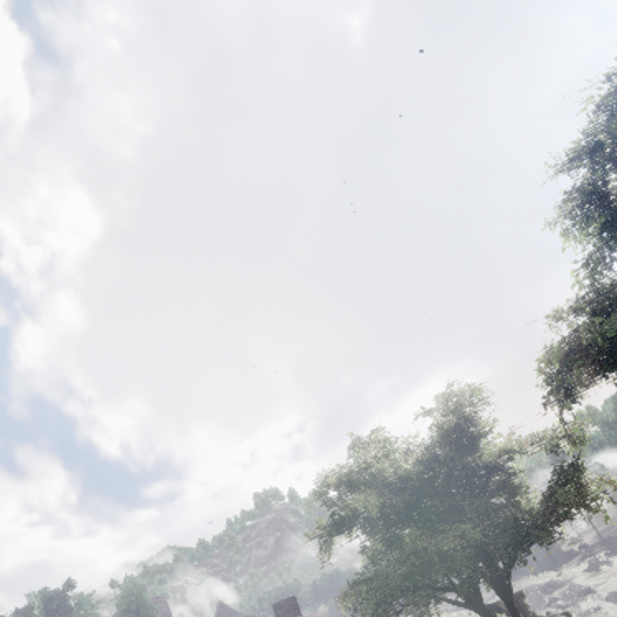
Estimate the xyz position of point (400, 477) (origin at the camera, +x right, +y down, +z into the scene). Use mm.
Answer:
(2762, 5491, 16544)

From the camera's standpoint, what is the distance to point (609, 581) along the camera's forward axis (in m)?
59.3

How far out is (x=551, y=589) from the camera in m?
66.4

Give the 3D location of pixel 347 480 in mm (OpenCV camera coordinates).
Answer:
(1182, 5881, 17181)

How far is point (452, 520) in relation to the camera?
49.6ft

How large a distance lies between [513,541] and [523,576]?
251 ft

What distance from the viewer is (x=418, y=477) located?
52.6 feet

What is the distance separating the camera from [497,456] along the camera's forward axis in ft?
55.7

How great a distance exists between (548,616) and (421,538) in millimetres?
22652

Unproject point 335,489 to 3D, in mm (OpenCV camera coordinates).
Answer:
(815, 6214, 17270)

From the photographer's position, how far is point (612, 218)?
1160 cm

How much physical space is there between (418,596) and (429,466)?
4091 millimetres

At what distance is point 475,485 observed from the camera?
711 inches

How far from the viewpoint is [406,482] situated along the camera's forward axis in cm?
1635

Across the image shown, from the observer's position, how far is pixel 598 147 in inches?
487
